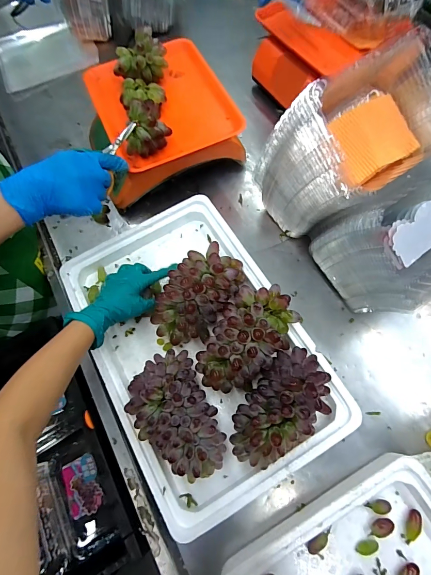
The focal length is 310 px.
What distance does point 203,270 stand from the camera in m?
0.472

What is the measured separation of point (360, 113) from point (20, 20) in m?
1.233

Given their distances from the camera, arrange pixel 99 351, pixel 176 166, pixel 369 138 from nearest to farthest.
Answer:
pixel 369 138, pixel 99 351, pixel 176 166

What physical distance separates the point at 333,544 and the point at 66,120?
1.022 meters

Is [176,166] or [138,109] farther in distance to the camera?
[176,166]

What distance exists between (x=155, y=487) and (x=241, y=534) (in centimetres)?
14.5

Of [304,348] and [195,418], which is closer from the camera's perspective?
[195,418]

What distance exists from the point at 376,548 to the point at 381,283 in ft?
1.165

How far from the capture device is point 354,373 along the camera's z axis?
486 millimetres

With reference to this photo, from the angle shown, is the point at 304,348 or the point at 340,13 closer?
the point at 304,348

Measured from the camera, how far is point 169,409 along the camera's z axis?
390 mm

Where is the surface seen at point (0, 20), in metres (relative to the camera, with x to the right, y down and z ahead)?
(-0.739, -0.915, 1.121)

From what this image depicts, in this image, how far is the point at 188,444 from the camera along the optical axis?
1.253 ft

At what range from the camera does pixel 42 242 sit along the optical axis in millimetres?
626

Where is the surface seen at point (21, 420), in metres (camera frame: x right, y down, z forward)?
(-0.187, 0.130, 0.293)

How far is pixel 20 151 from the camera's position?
0.765 metres

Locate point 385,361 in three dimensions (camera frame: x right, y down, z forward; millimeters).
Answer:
(279, 123, 491)

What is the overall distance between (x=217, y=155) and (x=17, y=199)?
0.367 m

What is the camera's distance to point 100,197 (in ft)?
1.600

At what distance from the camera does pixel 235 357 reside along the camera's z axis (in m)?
0.411

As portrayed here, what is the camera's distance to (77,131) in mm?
795

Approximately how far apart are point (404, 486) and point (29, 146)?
101.1cm

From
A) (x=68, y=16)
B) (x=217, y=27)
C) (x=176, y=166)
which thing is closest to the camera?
(x=176, y=166)
